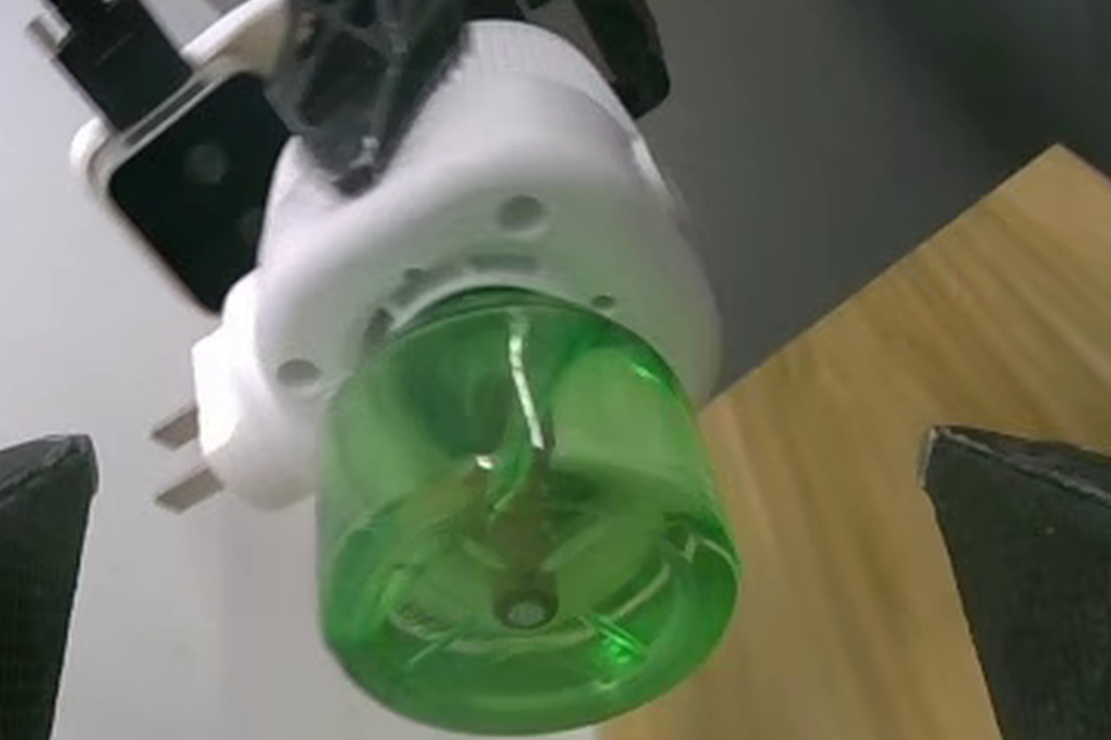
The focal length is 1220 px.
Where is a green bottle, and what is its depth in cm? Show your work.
Position in the image: (526, 553)
Edge pixels: (529, 294), (529, 732)
Span in pixels = 732 − 294 = 438 px
Actual span ≈ 4.5 cm
Depth = focal length × actual span / span in pixels = 1220 × 4.5 / 438 = 12.5 cm
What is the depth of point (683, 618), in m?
0.12
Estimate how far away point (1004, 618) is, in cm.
9.1
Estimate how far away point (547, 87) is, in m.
0.14
